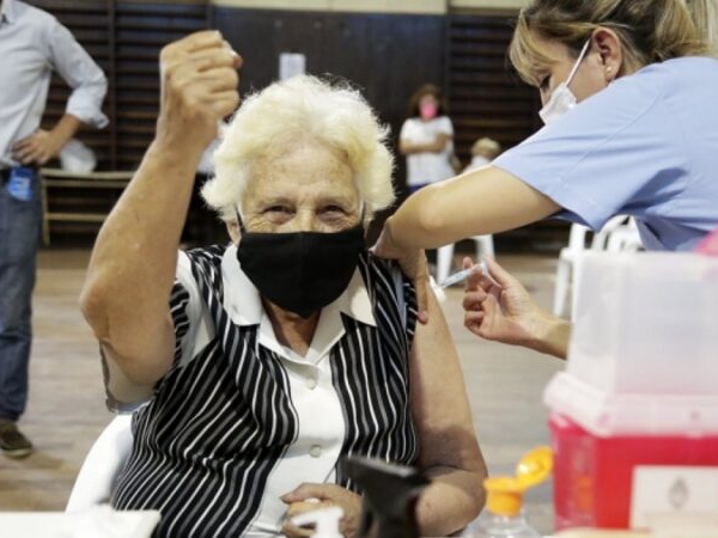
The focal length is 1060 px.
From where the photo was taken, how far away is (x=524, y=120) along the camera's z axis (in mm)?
12318

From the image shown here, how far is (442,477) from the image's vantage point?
1.74 meters

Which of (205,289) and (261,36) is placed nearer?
(205,289)

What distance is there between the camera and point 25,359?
4313mm

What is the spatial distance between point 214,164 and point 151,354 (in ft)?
1.26

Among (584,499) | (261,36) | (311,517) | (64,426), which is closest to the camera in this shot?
(584,499)

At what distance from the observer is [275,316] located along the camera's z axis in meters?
1.74

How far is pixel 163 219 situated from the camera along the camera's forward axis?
1267 mm

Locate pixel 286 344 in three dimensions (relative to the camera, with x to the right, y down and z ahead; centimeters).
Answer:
(-12, 12, 172)

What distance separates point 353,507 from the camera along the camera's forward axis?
1.57 m

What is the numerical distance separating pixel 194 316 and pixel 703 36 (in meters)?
0.89

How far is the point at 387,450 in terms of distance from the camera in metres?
1.69

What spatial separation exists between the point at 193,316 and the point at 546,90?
0.67 meters

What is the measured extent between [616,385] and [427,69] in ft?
37.4

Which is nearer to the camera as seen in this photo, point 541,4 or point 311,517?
point 311,517

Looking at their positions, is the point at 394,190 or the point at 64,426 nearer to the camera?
the point at 394,190

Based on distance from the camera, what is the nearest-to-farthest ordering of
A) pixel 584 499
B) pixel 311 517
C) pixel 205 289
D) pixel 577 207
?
pixel 584 499
pixel 311 517
pixel 577 207
pixel 205 289

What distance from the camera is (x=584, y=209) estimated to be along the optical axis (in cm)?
140

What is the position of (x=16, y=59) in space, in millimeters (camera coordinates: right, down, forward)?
(-1338, -821, 4219)

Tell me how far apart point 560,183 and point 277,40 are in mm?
10667

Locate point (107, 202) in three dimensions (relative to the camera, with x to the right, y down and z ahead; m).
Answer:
(-2.79, -0.74, 11.92)

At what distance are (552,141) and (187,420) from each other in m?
0.70

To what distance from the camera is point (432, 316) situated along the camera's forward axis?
73.1 inches
